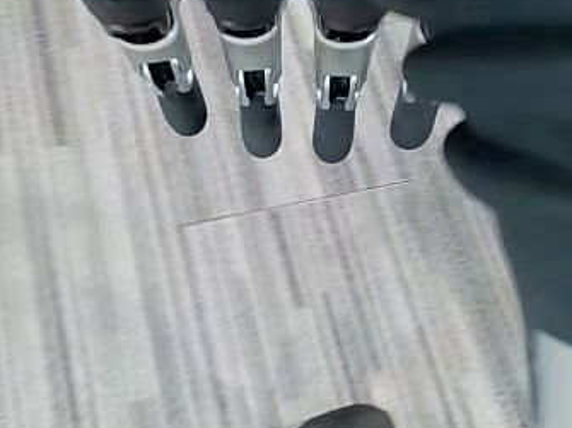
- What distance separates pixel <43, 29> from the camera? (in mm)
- ~648 millimetres
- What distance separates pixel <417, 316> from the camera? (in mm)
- ~603 millimetres
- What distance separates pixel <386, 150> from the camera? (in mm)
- ~665 millimetres
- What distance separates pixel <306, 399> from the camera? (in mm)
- ~559 millimetres
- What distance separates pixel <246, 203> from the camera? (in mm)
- ~617 millimetres
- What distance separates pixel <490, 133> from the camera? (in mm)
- ~62 millimetres
